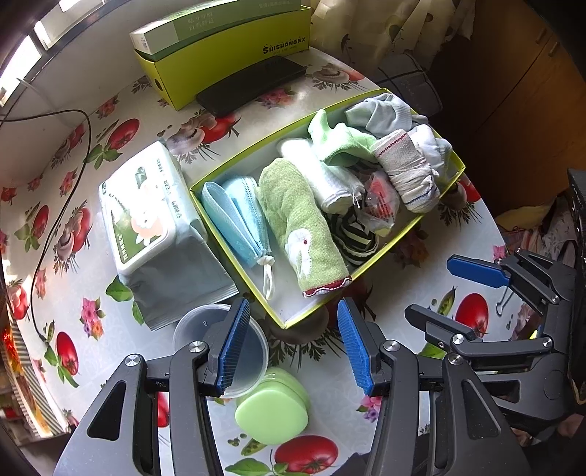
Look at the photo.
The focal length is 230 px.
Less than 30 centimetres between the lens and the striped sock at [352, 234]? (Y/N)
Y
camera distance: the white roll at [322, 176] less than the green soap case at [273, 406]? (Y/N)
N
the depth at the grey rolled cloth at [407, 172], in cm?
It's roughly 17.0 centimetres from the lens.
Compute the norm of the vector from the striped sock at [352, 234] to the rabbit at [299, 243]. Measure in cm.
They're about 5.5 centimetres apart.
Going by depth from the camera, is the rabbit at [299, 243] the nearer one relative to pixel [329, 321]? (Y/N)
Y
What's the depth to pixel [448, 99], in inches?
Roughly 21.3 inches.
